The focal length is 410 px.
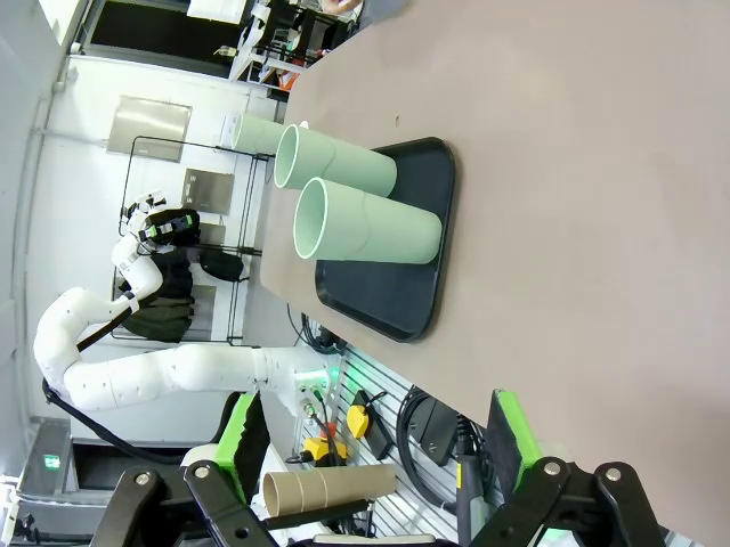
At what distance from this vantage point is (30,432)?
11.087 ft

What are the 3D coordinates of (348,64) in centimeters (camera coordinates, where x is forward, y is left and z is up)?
(76.3, 3.6, 44.9)

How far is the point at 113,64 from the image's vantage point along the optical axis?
331.1cm

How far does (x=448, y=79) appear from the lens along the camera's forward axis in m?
0.493

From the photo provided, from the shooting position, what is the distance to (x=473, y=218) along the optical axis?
1.452ft

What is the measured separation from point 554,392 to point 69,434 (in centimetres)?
524.9

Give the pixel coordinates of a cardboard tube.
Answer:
[325, 488]

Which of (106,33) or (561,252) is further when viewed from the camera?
(106,33)

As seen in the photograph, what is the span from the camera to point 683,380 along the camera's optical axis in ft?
0.765

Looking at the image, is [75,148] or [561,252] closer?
[561,252]

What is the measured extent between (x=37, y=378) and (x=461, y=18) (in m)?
5.059

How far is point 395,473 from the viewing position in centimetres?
76.2

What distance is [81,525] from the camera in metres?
2.448

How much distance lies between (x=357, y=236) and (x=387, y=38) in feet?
1.456

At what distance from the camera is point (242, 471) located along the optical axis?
108 mm

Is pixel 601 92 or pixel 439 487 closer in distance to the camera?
pixel 601 92

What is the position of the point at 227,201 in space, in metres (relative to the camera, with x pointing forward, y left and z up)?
(4.071, 1.435, 0.860)

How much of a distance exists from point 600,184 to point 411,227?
0.213 meters
